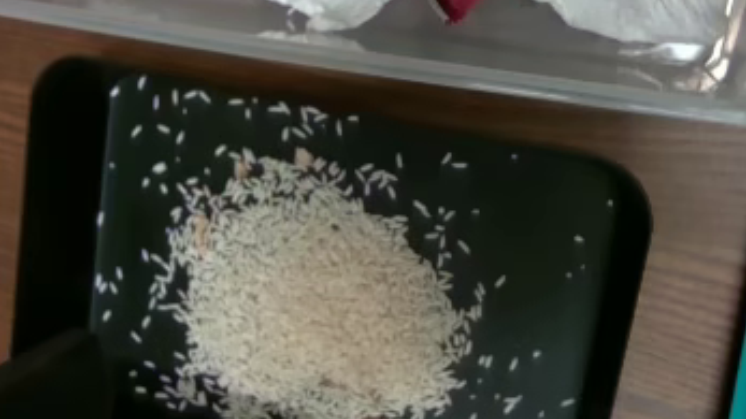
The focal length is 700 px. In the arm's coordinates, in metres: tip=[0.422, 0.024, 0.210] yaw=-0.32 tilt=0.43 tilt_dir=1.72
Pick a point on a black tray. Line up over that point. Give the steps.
Black tray: pixel (547, 196)
Going straight down, the gripper lands at: (541, 164)
Offset right in the picture ≈ 0.003 m
Offset up in the picture ≈ -0.014 m
Picture right, in the arm's axes = (cos(yaw), sin(yaw)) = (cos(-0.32), sin(-0.32)) = (0.949, -0.315)
Picture up, in the arm's axes = (-sin(yaw), cos(yaw)) = (0.315, 0.949)
Move = offset right × picture right + offset up × picture up = 0.003 × (0.949, -0.315) + (-0.014) × (0.315, 0.949) = (-0.002, -0.014) m
Goal = tip + move = (0.422, 0.024) + (-0.002, -0.014) = (0.420, 0.010) m
Length of the move = √((-0.002)² + (-0.014)²) = 0.014 m
Already lined up (within 0.02 m)? 0.014 < 0.02, so yes
